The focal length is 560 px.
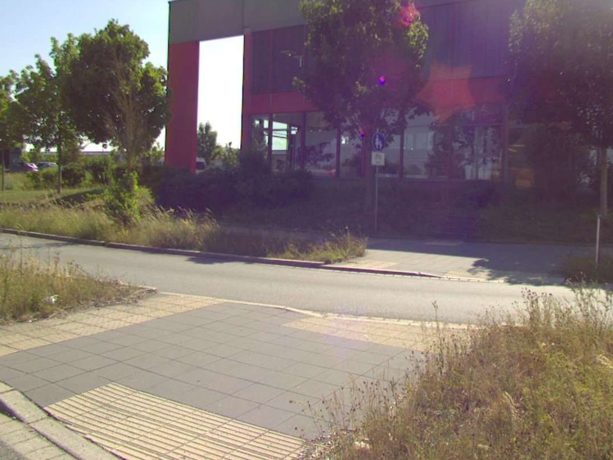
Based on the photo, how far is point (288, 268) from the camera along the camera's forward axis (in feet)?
38.5

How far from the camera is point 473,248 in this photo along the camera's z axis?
14729mm

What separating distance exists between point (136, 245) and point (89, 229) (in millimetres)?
2341

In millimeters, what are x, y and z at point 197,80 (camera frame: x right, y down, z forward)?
(-6640, -8866, 34231)

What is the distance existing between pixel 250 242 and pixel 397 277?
525 centimetres

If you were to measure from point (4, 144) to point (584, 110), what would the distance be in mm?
29918

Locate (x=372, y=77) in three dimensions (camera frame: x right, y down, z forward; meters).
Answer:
(2.34, -5.20, 19.40)

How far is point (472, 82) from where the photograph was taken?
24414 mm

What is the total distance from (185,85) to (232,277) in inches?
1053

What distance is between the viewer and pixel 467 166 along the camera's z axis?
85.1 ft

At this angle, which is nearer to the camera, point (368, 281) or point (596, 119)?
point (368, 281)

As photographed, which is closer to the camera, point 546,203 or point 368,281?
point 368,281

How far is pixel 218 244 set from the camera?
1396 cm

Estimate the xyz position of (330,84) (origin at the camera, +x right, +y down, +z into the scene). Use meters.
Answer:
(0.85, -4.83, 19.02)

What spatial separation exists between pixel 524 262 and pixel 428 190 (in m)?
10.3

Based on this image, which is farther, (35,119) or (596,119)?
(35,119)

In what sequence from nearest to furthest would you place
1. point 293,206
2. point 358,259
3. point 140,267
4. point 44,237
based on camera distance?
point 140,267 < point 358,259 < point 44,237 < point 293,206

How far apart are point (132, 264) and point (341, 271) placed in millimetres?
4373

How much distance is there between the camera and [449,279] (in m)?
10.3

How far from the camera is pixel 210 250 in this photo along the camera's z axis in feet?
44.4

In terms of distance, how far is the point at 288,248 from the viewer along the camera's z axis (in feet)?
42.3

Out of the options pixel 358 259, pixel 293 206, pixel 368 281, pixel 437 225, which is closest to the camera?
pixel 368 281

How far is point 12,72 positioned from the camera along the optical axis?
2838 centimetres
